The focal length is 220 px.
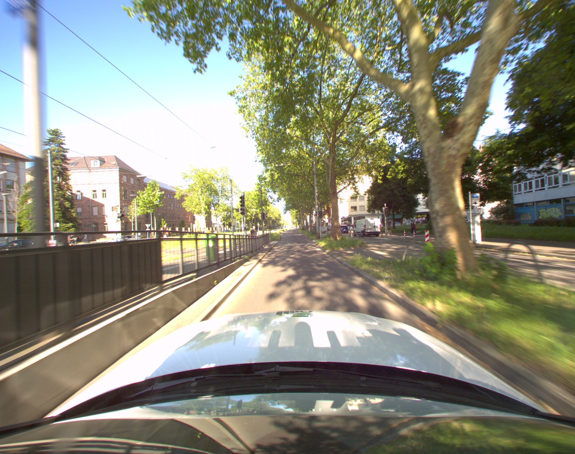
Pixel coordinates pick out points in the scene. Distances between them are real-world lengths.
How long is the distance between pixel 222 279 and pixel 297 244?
13903mm

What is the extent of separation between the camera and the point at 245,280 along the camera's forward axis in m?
6.62

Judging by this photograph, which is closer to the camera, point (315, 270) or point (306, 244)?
point (315, 270)

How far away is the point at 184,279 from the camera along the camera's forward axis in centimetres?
457

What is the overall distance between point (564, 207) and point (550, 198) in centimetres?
239

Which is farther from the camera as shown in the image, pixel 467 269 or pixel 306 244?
pixel 306 244

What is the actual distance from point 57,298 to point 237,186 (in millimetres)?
75035

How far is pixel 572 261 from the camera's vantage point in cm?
784

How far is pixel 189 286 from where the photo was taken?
4250mm

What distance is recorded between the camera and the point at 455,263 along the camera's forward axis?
4.34 m

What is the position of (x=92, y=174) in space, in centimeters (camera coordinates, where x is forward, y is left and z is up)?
(5148, 4411, 1171)

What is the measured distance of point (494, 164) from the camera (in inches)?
558

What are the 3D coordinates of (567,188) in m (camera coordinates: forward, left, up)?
(28.22, -36.41, 4.98)

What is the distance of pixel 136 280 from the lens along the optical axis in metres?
3.07

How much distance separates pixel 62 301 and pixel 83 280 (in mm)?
279

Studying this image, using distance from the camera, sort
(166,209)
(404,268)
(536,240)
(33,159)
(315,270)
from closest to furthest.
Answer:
(33,159) → (404,268) → (315,270) → (536,240) → (166,209)

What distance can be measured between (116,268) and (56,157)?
1.29 metres

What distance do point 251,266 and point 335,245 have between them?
273 inches

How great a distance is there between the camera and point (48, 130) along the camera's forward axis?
218 cm

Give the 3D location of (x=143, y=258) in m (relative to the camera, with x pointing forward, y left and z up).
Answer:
(3.26, 2.07, -0.45)

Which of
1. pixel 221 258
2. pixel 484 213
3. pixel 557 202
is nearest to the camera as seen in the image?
pixel 221 258

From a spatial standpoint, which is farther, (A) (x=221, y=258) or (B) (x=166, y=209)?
(B) (x=166, y=209)

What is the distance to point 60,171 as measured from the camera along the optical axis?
1401 inches
